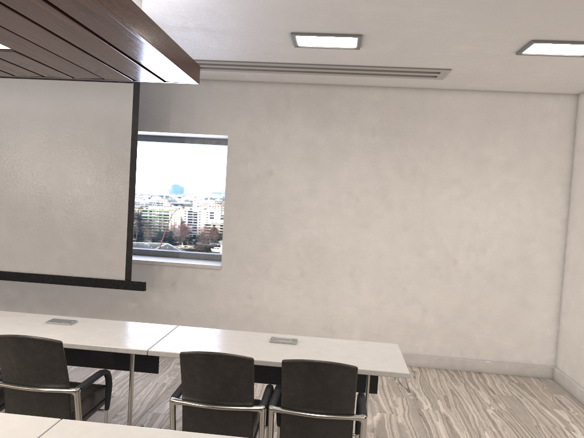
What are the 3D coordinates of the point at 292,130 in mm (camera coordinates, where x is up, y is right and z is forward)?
(945, 3, 5410)

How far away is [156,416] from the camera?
151 inches

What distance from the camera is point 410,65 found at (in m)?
4.43

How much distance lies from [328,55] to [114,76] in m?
1.78

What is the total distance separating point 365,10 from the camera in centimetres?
320

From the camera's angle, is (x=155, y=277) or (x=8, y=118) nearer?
(x=8, y=118)

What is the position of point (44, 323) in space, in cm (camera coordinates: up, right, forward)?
(-70, -166, 339)

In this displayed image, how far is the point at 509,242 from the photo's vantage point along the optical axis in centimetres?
526

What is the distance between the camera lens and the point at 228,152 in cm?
548

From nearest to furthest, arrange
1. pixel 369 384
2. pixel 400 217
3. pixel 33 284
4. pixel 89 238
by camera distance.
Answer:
1. pixel 369 384
2. pixel 89 238
3. pixel 400 217
4. pixel 33 284

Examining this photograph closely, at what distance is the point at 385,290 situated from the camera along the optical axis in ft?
17.7

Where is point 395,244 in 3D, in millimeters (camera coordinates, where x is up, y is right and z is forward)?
(-273, 1097, 5362)

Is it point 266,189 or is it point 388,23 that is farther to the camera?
point 266,189

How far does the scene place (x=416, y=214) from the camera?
5328 mm

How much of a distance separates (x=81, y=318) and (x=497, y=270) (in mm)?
4009

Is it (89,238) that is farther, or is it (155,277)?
(155,277)

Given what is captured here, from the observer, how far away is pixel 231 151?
548 centimetres

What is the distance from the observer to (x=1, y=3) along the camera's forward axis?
7.01 ft

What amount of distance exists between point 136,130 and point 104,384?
2359mm

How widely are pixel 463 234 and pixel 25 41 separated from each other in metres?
4.28

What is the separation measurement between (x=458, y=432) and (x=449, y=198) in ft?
7.74

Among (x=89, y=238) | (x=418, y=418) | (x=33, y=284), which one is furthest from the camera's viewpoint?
(x=33, y=284)

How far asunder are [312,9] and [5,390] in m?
2.87
